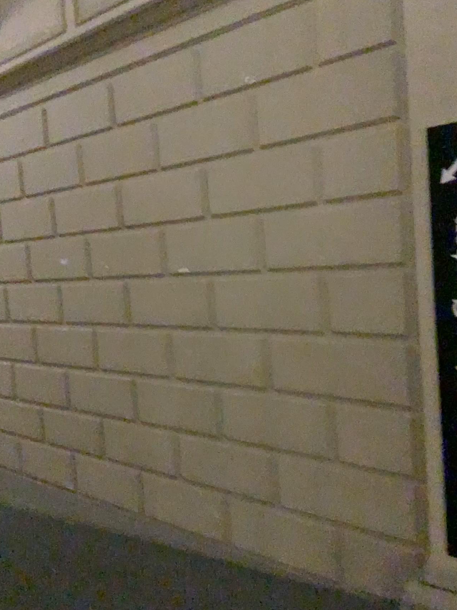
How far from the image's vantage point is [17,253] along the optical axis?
3984 mm

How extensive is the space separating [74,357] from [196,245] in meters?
1.32

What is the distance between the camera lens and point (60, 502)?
3945mm

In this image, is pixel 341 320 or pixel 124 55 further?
pixel 124 55

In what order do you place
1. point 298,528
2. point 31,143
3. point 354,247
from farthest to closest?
1. point 31,143
2. point 298,528
3. point 354,247

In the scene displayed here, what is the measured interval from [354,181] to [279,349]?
83 centimetres

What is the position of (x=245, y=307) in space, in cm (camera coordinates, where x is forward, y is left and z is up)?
(273, -8, -1)

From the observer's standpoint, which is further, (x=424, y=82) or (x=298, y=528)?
(x=298, y=528)

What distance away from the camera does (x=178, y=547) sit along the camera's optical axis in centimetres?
319

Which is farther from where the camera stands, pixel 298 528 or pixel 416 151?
pixel 298 528

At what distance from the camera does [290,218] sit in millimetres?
2509

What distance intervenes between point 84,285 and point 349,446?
1915 mm

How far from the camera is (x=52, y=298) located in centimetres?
376

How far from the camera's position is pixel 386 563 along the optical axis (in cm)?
238

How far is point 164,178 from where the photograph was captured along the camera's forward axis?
2983mm

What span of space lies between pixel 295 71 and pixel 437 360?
1341 millimetres

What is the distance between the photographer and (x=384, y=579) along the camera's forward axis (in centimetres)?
239

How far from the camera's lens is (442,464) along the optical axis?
2025 millimetres

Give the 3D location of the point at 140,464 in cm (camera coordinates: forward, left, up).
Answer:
(335, 51, -93)

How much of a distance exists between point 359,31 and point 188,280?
1.40 metres

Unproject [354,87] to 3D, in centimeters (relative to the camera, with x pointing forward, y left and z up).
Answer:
(225, -51, 87)

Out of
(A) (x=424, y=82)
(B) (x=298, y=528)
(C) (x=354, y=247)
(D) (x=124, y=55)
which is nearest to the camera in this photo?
(A) (x=424, y=82)

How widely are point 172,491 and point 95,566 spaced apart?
1.90 feet
